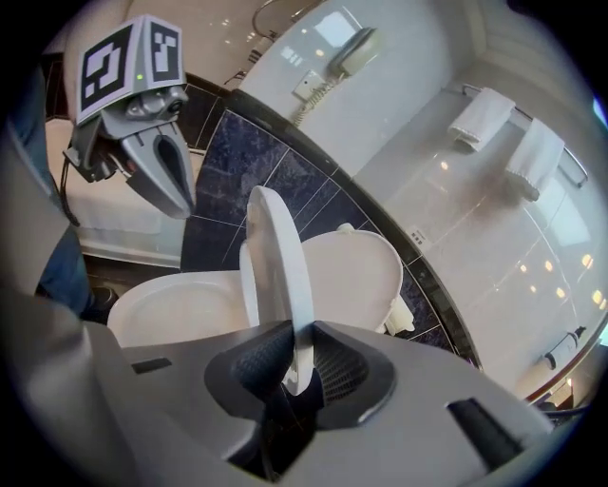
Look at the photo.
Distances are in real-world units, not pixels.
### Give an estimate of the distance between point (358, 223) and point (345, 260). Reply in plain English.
The straight-line distance between point (358, 223) and point (345, 260) is 10.7 inches.

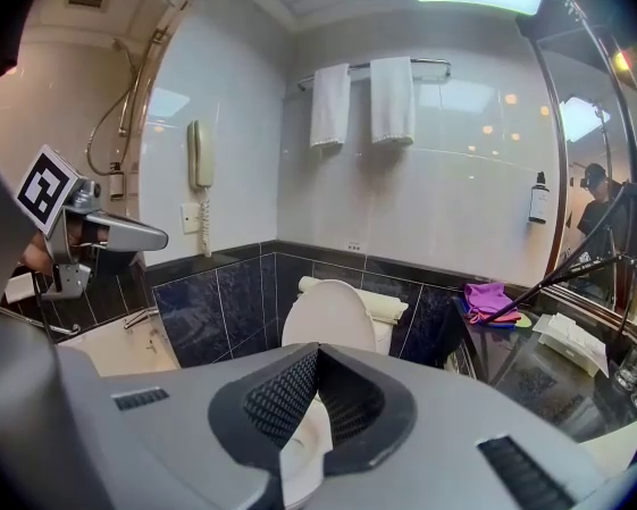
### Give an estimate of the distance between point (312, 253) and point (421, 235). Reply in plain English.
The straight-line distance between point (312, 253) and point (421, 235) is 17.8 inches.

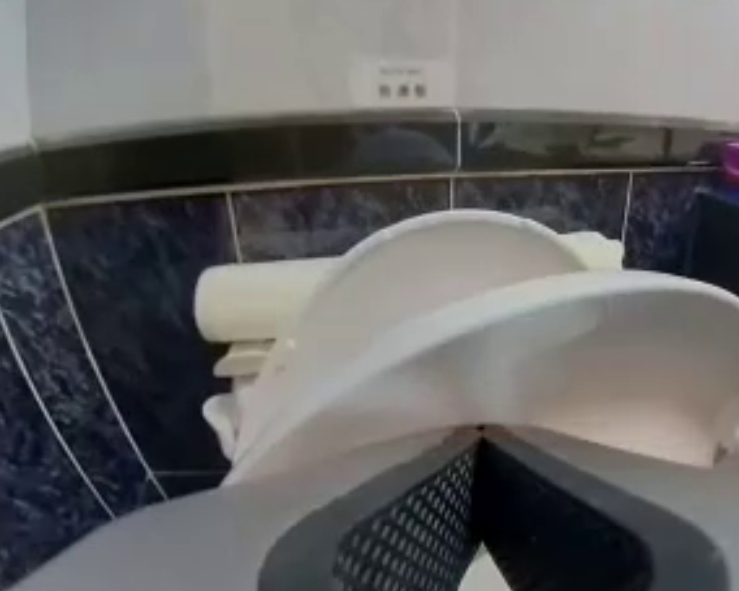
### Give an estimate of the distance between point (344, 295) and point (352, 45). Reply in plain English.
The straight-line distance between point (344, 295) and point (352, 45) is 10.0 inches.

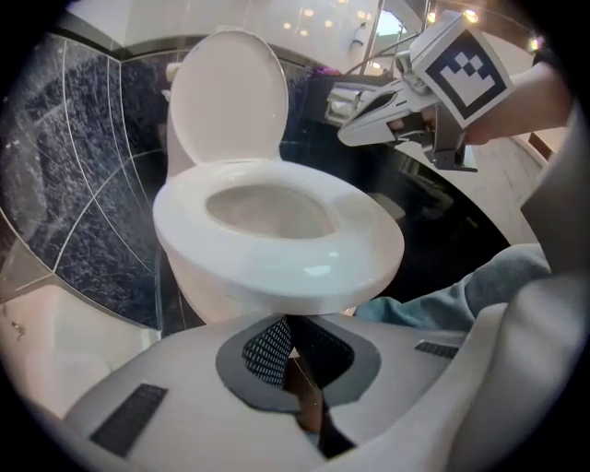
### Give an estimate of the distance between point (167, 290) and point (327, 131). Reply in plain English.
The straight-line distance between point (167, 290) and point (327, 131) is 47.0 inches.

